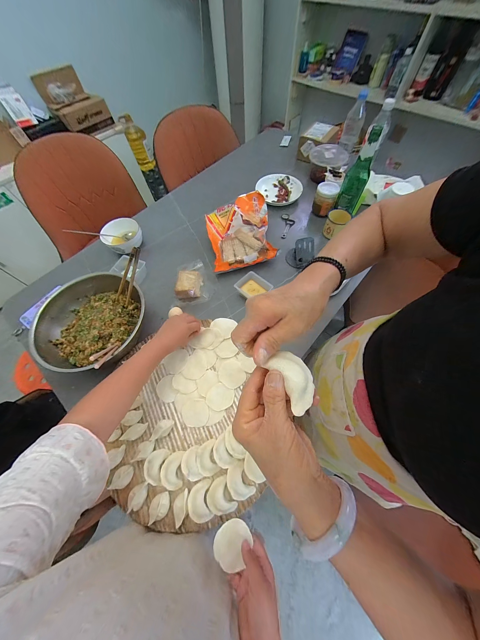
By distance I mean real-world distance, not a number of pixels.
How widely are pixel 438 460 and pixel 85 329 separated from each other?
0.702 metres

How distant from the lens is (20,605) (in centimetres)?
17.1

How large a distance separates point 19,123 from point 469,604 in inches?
88.44

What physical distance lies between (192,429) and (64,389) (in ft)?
1.101

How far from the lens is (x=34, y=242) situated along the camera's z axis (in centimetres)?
141.5

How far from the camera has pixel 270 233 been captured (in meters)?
0.723

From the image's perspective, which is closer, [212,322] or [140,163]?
[212,322]

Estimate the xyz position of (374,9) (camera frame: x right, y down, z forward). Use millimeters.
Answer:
(817, -1892, 1272)

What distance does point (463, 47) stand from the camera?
49.10 inches

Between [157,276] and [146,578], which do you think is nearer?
[146,578]

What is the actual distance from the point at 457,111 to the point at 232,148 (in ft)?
4.898

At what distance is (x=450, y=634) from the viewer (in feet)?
0.526

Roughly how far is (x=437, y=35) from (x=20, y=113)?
8.058 ft

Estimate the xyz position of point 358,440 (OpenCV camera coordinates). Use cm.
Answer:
(19.2, 19.5, 33.8)

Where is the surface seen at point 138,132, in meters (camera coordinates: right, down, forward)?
(-0.730, -1.353, 1.507)

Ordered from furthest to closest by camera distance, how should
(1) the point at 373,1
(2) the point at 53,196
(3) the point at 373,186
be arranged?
(1) the point at 373,1 → (2) the point at 53,196 → (3) the point at 373,186

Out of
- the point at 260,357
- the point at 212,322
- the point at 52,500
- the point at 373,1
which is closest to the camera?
the point at 260,357

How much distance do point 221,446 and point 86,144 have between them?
1.210 m

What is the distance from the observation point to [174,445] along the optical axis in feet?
1.474

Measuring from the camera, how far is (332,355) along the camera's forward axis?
42.7cm

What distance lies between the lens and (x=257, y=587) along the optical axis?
0.903 feet

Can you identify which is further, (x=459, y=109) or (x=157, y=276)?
(x=459, y=109)

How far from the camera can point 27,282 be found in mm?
1492
